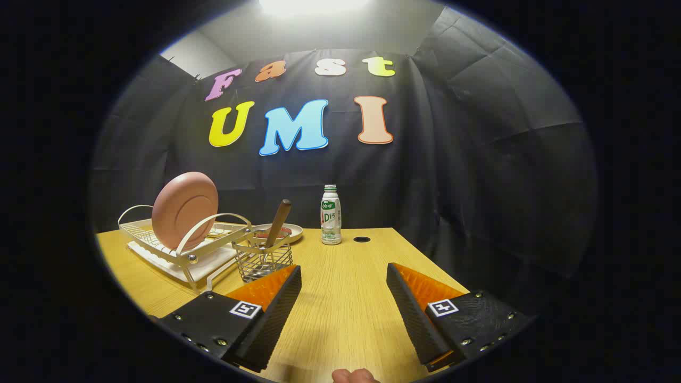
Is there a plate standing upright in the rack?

Yes, a pink plate is standing upright in the rack on the left.

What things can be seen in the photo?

Dish rack, pink plate, wire basket, wooden handle, bottle, table, colorful letters, black curtain, gripper jaws, fingertips.

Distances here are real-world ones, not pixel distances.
Between pixel (423, 110) and pixel (281, 243), what's the distance?

around 90.3 cm

How far are the green cap located at (330, 188) and pixel (446, 227) from each other?

around 55.7 cm

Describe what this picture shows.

A gripper with black and orange jaws faces a wooden table holding a dish rack with a pink plate, a wire basket and a white and green bottle, in front of a black curtain with colorful letters reading "Fast UMI".

How far back from the lens is pixel (243, 155)?

around 73.4 cm

